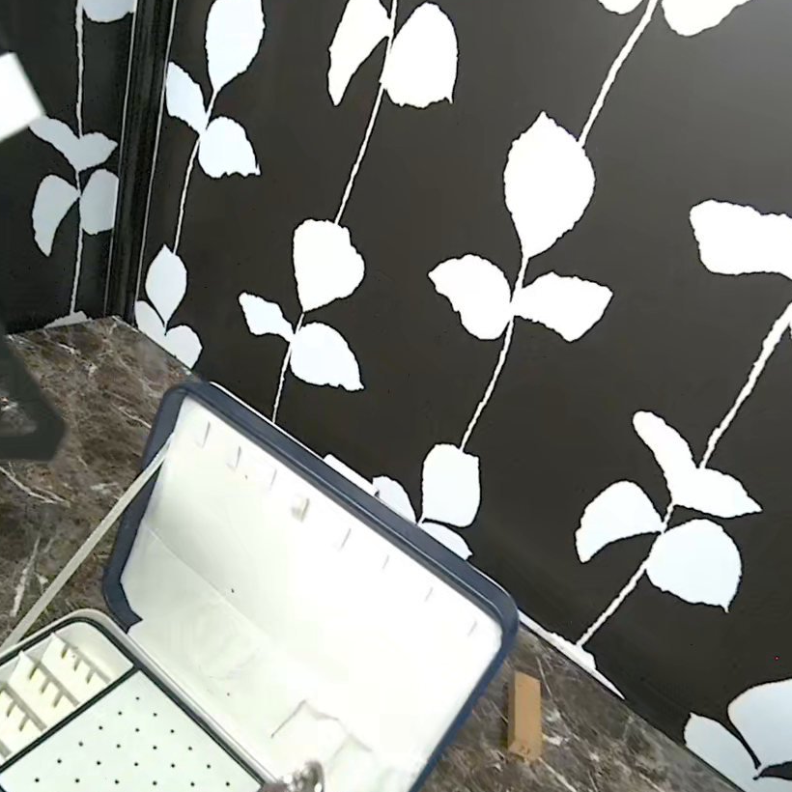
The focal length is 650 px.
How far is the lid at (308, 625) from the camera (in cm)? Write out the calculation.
True size ≈ 24.4 cm
Edges: (134, 500), (455, 731)
Size in the image = √((455 - 134)² + (731 - 500)²) = 395 px
Depth = focal length × true size / size in the image = 650 × 24.4 / 395 = 40.2 cm
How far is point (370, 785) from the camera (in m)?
0.361
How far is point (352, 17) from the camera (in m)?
0.616
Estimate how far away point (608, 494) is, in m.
0.592
